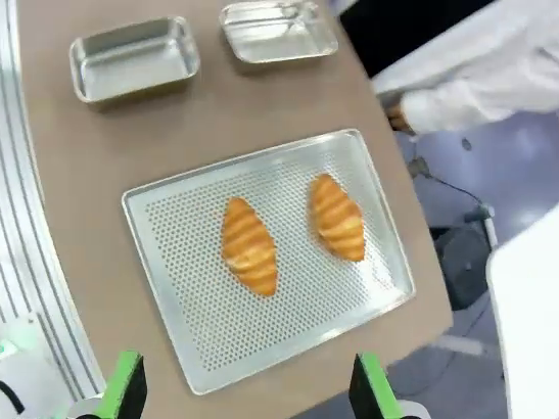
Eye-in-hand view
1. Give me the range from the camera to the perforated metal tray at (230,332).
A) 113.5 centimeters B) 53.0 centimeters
B)
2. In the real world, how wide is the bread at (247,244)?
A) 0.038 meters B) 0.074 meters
B)
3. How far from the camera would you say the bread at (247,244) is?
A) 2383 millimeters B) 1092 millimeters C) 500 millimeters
C)
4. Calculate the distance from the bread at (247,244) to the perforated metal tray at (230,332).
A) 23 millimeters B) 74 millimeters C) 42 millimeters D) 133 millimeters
D)
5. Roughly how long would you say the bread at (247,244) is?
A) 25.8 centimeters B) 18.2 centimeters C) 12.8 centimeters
C)
